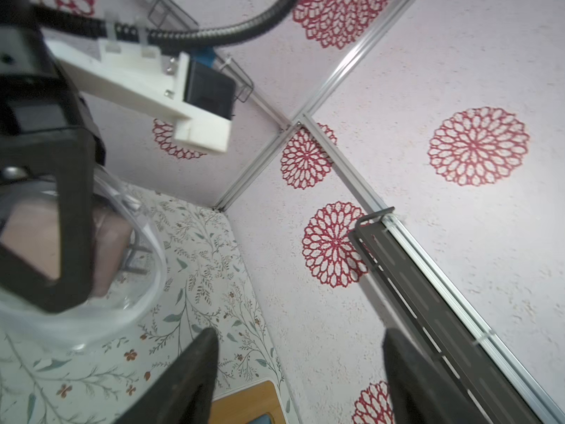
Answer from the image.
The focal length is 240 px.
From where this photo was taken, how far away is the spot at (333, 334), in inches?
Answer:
22.5 in, roughly.
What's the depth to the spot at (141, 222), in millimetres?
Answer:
About 141 mm.
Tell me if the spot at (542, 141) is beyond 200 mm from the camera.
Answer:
yes
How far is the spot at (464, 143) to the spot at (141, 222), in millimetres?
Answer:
About 601 mm, straight-line.
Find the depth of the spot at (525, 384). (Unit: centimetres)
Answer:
35.7 cm or so.
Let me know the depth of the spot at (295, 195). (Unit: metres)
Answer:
Somewhere near 0.732 m.
